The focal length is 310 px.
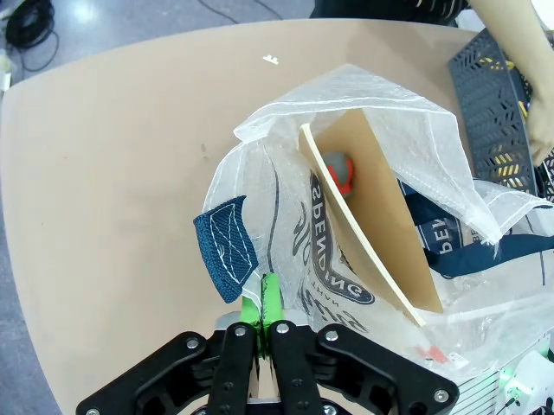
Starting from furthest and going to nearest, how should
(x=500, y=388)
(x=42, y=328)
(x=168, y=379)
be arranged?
(x=500, y=388) > (x=42, y=328) > (x=168, y=379)

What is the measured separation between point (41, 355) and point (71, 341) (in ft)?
0.238

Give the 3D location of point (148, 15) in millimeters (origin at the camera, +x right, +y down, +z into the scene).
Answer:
(-617, -943, 1218)

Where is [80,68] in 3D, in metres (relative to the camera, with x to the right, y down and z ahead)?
(-0.273, -0.200, 0.347)

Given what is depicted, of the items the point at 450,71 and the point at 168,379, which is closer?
the point at 168,379

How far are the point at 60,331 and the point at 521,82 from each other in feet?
2.890

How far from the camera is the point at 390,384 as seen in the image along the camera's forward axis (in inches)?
3.13

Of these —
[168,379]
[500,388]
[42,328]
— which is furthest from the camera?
[500,388]

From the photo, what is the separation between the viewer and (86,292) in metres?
0.347

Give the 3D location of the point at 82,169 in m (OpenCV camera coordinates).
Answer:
(-0.249, -0.054, 0.348)

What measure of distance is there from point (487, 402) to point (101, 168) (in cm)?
74.4

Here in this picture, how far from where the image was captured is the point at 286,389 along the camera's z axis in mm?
76

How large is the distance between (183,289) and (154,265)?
4.5cm

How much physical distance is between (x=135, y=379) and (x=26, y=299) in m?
0.408

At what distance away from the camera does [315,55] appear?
389 mm

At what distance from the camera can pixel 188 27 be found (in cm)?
123.1

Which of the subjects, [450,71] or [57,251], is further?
[450,71]

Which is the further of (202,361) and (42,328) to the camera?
(42,328)

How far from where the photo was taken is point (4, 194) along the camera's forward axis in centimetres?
32.9

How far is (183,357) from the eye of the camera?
9.3cm

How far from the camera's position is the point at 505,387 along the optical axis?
0.413 metres

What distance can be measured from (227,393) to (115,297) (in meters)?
0.342

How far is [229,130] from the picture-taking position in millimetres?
373
